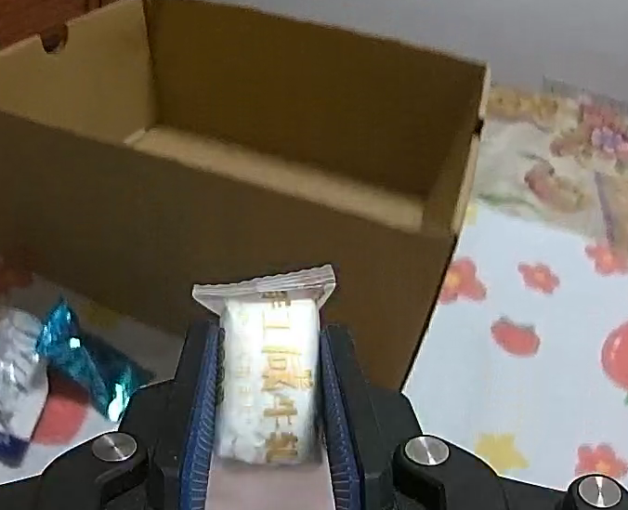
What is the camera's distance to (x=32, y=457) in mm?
248

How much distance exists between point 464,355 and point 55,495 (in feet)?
0.997

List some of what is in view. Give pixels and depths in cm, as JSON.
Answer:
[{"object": "teal foil candy", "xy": [86, 358], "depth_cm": 27.5}]

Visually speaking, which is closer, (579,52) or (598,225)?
(598,225)

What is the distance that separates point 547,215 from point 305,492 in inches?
38.62

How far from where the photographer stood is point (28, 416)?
0.255 metres

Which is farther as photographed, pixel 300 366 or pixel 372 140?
pixel 372 140

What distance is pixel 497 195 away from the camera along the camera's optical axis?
1014 millimetres

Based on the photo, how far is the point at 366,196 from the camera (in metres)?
0.466

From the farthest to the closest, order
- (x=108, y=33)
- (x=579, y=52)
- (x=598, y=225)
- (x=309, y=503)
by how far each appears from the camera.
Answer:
(x=579, y=52) > (x=598, y=225) > (x=108, y=33) > (x=309, y=503)

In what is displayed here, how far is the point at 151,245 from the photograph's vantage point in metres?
0.283

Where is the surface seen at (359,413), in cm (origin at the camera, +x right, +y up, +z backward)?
(0.8, -2.8, -9.7)

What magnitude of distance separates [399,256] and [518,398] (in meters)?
0.148

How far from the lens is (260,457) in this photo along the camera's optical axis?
0.363ft

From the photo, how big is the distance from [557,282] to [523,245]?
1.83 inches

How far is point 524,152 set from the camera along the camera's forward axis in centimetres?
116.7

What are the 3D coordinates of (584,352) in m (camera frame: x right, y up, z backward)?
(0.182, -0.069, -0.352)

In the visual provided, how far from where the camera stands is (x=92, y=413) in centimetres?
27.5
